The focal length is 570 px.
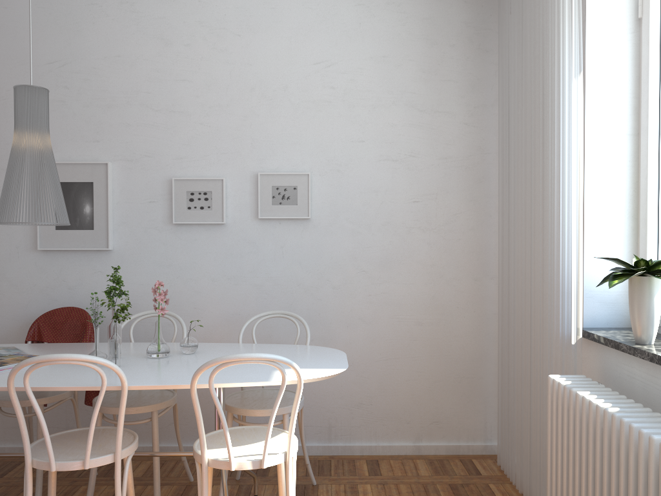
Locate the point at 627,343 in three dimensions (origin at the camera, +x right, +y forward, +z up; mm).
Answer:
(1038, 2002, -300)

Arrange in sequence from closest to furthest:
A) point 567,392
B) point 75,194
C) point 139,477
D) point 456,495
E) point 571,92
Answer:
point 567,392 < point 571,92 < point 456,495 < point 139,477 < point 75,194

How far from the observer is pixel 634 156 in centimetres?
238

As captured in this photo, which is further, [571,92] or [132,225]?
[132,225]

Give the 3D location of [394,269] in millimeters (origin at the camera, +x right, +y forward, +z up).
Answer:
(391, 3483, -71)

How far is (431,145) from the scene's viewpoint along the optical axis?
3.47 meters

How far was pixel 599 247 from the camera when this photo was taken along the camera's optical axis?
7.84ft

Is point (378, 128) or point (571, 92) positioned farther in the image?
point (378, 128)

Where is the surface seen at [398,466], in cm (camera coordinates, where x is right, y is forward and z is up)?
(39, 331, -121)

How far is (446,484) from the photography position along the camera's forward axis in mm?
3069

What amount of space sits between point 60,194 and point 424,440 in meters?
2.46

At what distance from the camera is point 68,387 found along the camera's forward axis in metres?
2.07

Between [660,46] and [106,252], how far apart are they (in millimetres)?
3034

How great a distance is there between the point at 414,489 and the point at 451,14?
2.73 metres

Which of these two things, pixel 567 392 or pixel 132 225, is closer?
pixel 567 392

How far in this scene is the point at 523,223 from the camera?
2893 millimetres

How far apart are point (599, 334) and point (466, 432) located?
1.53 meters

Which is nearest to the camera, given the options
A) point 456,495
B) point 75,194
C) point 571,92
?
point 571,92

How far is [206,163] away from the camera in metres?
3.46

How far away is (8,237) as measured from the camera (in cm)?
346

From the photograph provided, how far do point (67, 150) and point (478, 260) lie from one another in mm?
2575

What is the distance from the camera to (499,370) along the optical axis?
10.8ft

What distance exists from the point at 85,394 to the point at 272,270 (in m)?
1.26
